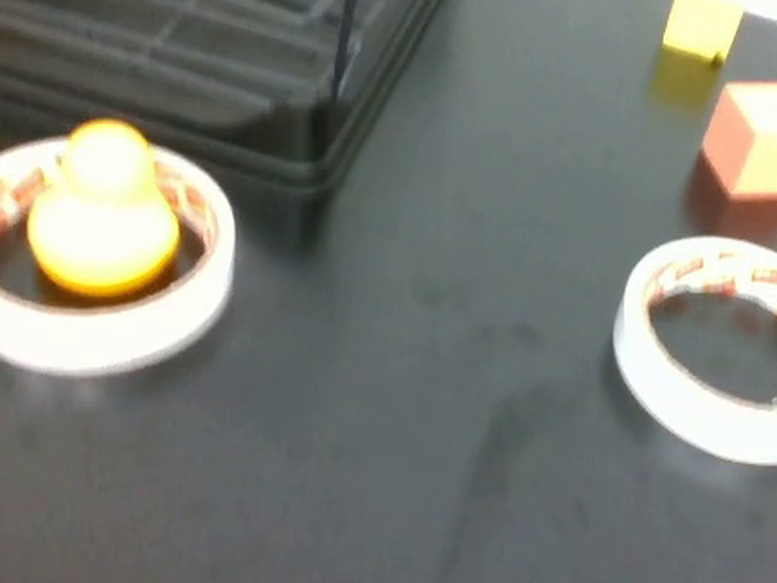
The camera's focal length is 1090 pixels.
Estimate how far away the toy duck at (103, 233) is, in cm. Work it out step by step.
Actual span ≈ 5.4 cm
Edges: (68, 142), (127, 293)
Span in pixels = √((127 - 68)² + (293 - 142)²) = 162 px
Depth = focal length · actual span / span in pixels = 1090 · 5.4 / 162 = 36.3 cm
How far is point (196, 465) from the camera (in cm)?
33.4
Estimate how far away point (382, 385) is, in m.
0.370
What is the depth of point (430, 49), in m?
0.524
